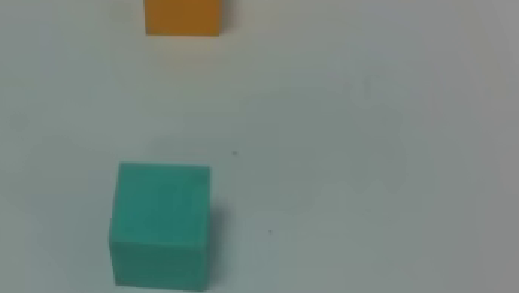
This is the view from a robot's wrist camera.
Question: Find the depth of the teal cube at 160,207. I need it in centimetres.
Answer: ~37.4 cm

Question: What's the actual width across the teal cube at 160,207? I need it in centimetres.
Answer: ~4.1 cm

